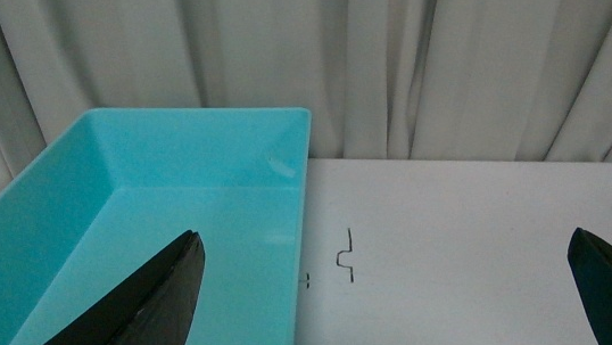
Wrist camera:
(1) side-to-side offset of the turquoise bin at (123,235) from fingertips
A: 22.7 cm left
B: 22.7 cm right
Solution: A: 22.7 cm left
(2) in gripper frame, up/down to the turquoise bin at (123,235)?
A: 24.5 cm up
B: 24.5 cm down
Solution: B: 24.5 cm down
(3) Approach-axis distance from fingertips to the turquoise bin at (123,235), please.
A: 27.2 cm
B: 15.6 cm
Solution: A: 27.2 cm
